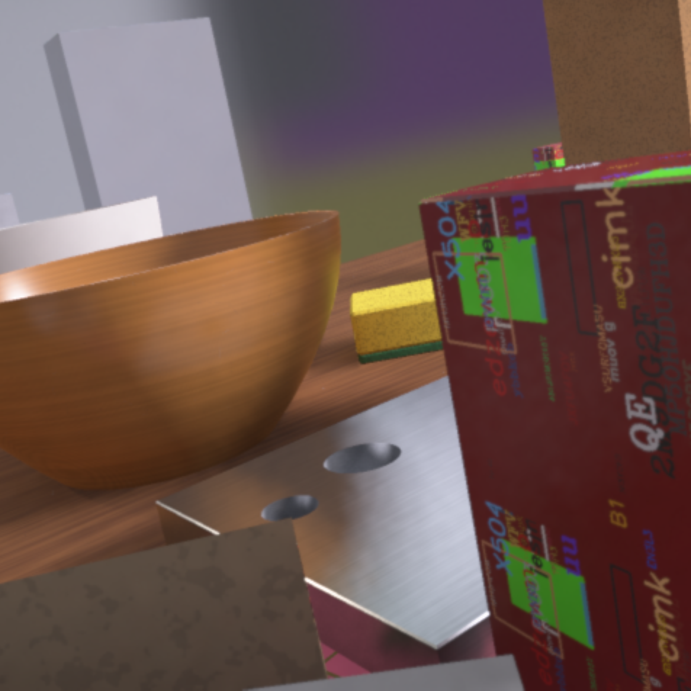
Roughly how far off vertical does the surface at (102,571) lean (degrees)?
0
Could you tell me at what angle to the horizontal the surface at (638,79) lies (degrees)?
90
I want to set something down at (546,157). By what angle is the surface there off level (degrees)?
90
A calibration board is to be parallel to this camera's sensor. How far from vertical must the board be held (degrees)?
13
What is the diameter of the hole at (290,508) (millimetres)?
20
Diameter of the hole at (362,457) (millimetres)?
30
